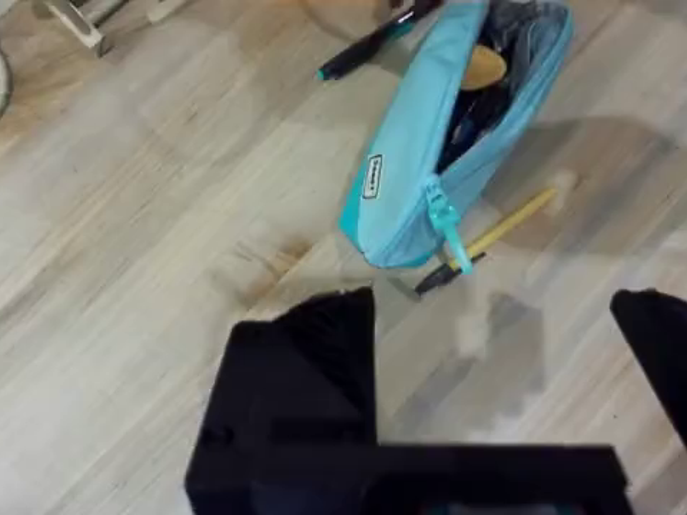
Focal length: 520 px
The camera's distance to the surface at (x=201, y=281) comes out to 42.0 centimeters.
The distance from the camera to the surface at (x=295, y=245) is 42.2 centimeters.
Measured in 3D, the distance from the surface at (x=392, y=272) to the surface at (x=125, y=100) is 26.0 centimeters.
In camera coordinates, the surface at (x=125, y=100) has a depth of 43.9 centimeters.
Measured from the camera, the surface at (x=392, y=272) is 41.8 centimeters away.
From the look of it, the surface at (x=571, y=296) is 41.5 centimeters from the camera.
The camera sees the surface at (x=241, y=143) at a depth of 43.4 centimeters.
